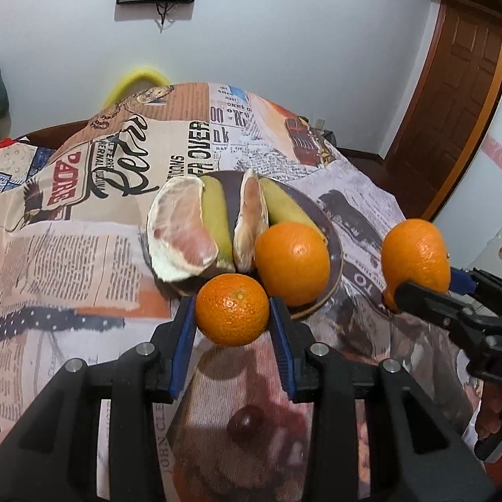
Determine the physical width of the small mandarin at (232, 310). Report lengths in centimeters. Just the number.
3.4
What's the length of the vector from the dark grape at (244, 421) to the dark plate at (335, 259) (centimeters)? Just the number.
17.4
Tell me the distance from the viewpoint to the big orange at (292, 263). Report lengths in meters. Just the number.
0.165
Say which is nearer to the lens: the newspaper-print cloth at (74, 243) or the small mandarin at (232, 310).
small mandarin
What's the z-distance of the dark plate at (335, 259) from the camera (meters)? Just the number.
0.234
